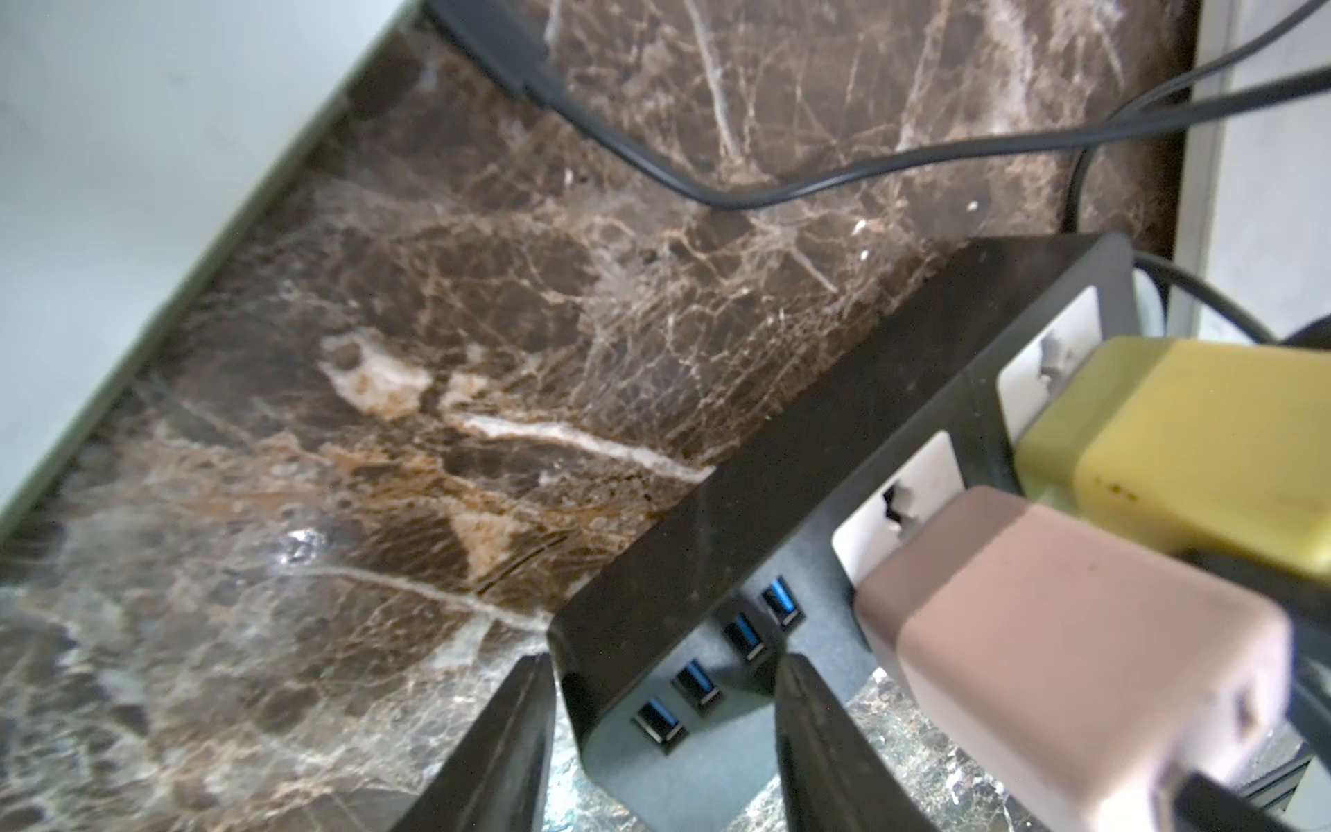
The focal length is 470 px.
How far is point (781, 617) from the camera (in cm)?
9.2
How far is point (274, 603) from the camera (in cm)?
8.5
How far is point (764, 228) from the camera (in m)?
0.104
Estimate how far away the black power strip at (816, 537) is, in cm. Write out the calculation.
Real size ≈ 15.1 cm
Edge pixels: (589, 774), (1107, 235)
Size in pixels = √((1107 - 589)² + (774 - 235)²) = 748 px
Distance from the camera = focal length · real size / size in pixels = 470 · 15.1 / 748 = 9.5 cm
